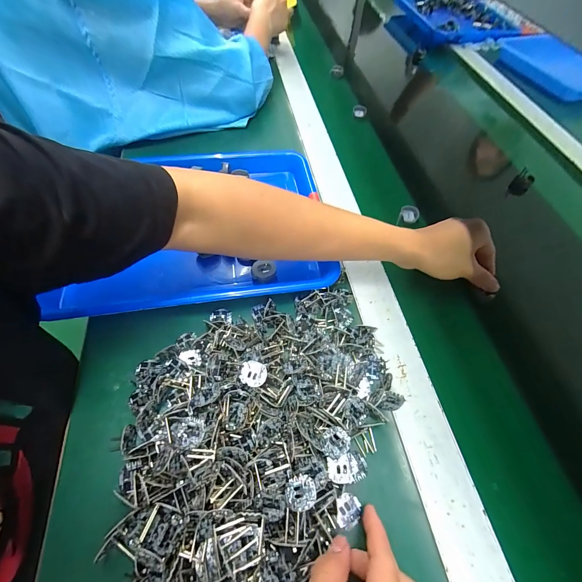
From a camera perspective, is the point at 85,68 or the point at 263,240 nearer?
the point at 263,240

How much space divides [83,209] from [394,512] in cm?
32.2

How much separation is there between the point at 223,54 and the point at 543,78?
742 millimetres

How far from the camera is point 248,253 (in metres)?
0.307

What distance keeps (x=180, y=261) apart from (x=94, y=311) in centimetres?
11.0

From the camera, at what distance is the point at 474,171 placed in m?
1.270

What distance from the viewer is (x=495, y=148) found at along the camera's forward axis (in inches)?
46.03

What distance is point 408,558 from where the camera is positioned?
0.225 meters

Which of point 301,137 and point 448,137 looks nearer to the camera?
point 301,137

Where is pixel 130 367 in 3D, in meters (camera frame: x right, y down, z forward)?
(-0.161, 0.077, 0.301)

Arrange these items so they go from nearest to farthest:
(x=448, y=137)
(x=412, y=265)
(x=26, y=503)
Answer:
(x=26, y=503), (x=412, y=265), (x=448, y=137)

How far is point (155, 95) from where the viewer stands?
1.586 feet

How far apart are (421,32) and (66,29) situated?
0.922 meters

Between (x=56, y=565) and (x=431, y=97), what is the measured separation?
1.416m

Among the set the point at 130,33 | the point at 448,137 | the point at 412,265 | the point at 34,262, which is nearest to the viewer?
the point at 34,262

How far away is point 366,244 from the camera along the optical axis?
0.305 meters

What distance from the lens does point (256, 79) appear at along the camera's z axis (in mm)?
530

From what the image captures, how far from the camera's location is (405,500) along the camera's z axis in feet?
0.819

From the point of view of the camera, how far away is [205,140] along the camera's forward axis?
0.534 metres

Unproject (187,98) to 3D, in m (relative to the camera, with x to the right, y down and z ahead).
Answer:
(-0.172, -0.320, 0.497)

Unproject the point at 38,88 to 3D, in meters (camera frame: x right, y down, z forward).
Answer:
(-0.387, -0.310, 0.459)

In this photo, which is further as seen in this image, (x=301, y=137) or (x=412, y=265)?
(x=301, y=137)

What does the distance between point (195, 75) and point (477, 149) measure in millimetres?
1169
